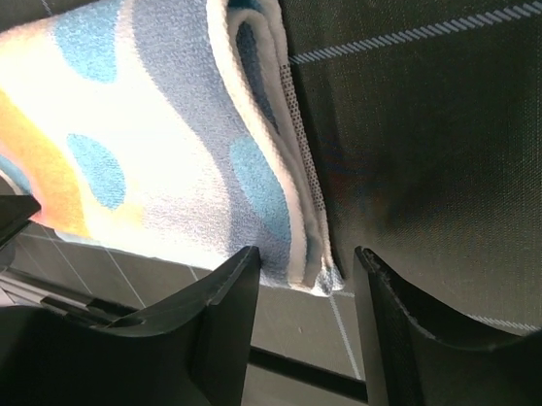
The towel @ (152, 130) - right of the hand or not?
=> no
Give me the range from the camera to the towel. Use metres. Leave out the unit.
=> 0.156
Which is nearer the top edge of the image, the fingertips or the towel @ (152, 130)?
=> the towel @ (152, 130)
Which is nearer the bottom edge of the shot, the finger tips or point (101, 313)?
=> point (101, 313)
